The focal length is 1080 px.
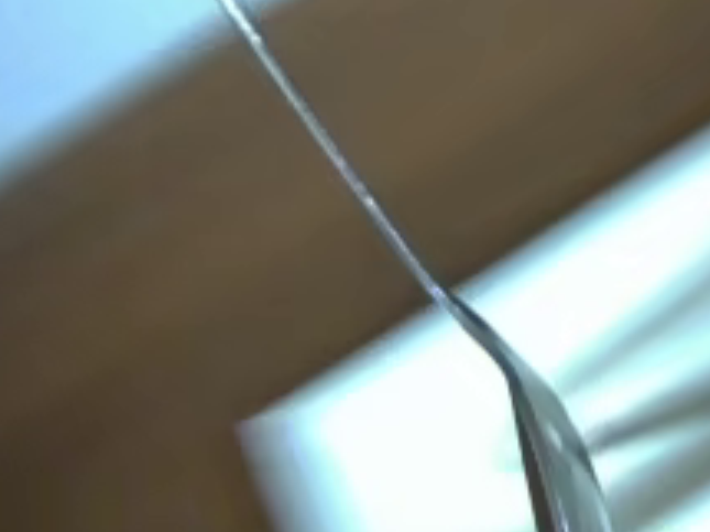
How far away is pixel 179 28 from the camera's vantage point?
0.59m

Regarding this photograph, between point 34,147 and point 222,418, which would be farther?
point 34,147

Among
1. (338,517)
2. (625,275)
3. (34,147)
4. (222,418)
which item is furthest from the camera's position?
(34,147)

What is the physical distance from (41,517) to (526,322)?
0.26 meters

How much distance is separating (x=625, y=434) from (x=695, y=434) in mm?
28

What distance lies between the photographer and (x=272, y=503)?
0.49 m

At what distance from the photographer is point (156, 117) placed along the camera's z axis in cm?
63.1

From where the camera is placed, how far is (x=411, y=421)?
0.47 m

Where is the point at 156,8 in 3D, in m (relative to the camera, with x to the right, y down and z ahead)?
(-0.096, -0.131, 0.575)

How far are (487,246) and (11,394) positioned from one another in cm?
27.0

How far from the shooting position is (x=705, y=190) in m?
0.43

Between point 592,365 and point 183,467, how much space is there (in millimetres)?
204

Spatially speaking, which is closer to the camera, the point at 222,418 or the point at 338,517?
the point at 338,517

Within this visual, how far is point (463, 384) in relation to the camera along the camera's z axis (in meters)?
0.46

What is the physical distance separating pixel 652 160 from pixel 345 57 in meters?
0.19

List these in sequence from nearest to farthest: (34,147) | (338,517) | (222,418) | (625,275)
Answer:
(625,275) < (338,517) < (222,418) < (34,147)

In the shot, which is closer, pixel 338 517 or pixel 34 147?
pixel 338 517

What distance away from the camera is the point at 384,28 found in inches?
22.34

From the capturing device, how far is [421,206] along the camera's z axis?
1.674 feet

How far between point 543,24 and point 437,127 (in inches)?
2.82

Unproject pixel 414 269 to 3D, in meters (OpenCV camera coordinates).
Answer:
(0.029, 0.001, 0.498)

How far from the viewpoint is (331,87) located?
0.57m

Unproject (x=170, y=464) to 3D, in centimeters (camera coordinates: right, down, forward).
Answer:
(-8.1, 9.1, 53.2)
